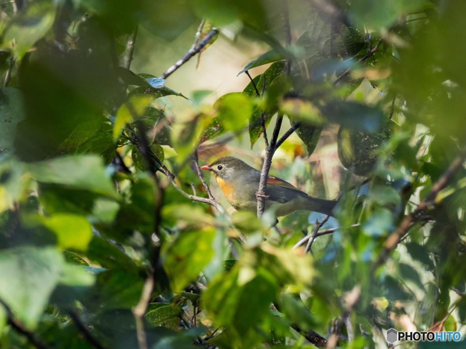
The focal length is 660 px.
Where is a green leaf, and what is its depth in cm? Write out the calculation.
Position in the image: (75, 173)
Edges: (27, 165), (111, 181)
Apparent size = √((111 - 27)² + (181 - 165)²) = 86 px
Actual size ≈ 6.3 cm
Distance from the camera = focal length × actual size / apparent size = 660 × 6.3 / 86 = 48.3 cm
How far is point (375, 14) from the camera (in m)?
0.483
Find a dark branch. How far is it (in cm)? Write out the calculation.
Position in the image: (261, 111)
Edges: (246, 70), (268, 147)
Apparent size = √((268 - 246)² + (147 - 70)²) = 80 px
Actual size ≈ 8.6 cm
Distance from the camera = focal length × actual size / apparent size = 660 × 8.6 / 80 = 71.0 cm
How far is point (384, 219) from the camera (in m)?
0.539
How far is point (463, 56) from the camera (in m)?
0.489
